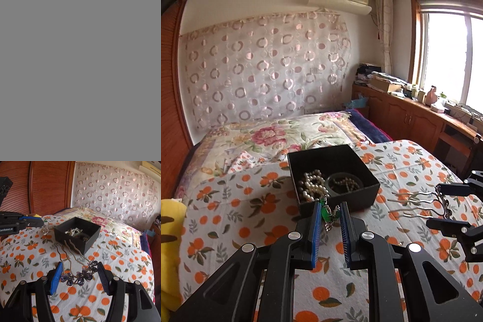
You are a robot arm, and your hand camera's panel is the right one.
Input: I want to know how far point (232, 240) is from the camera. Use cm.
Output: 19.1 centimeters
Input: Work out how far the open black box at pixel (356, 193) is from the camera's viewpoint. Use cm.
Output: 21.3 centimeters
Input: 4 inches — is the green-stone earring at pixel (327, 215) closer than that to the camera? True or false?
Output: False
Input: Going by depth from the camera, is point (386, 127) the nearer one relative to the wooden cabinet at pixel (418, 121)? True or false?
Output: False
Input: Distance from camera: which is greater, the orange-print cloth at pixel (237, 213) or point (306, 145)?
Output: Point (306, 145)
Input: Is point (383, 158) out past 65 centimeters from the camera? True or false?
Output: False
